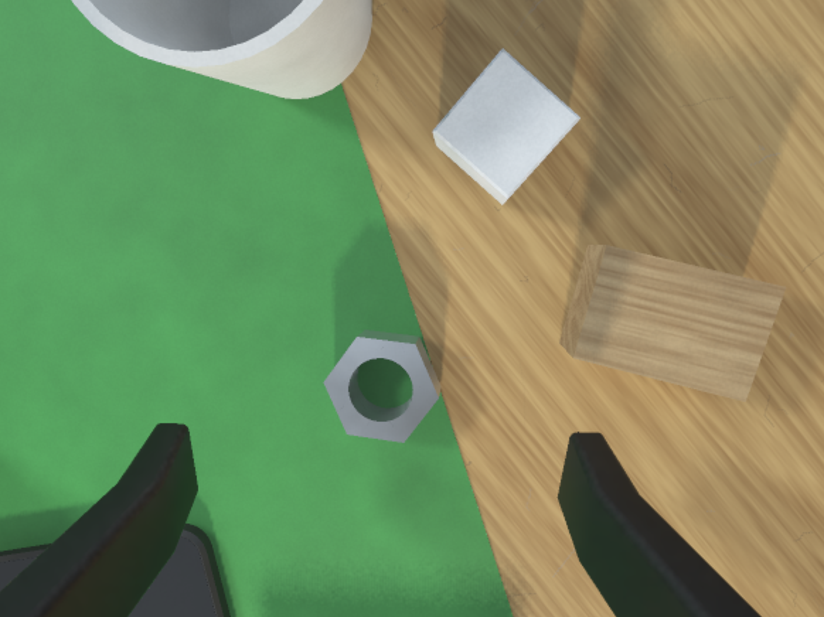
Straight-line distance, gripper fingertips to the block at pixel [670, 320]? I need it in inches. No need to be exact.

approx. 4 inches

Estimate the left/right move needed to align the gripper with point [674, 317]. I need it in inches. No need to be exact.

right 3 inches

What forward advance puts the fingertips level with the block at pixel [503, 126]? I need it in inches. No need to be exact.

approx. 2 inches

